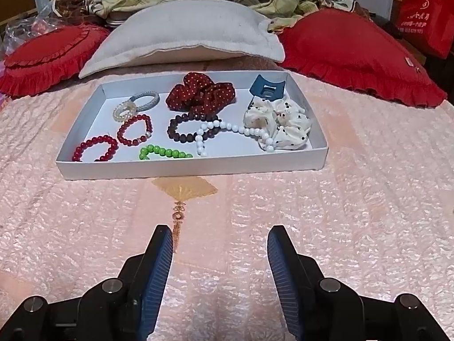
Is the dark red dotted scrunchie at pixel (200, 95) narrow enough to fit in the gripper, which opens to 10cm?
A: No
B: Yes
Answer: B
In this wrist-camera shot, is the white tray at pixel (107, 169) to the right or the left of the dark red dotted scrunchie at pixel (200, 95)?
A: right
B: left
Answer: B
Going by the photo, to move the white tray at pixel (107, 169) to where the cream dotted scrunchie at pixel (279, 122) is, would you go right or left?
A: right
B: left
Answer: A
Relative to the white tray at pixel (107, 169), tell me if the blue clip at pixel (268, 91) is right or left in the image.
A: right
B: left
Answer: A
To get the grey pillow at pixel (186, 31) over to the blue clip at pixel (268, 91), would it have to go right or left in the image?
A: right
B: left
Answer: A
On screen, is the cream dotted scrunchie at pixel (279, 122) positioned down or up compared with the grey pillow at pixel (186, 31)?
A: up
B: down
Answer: B
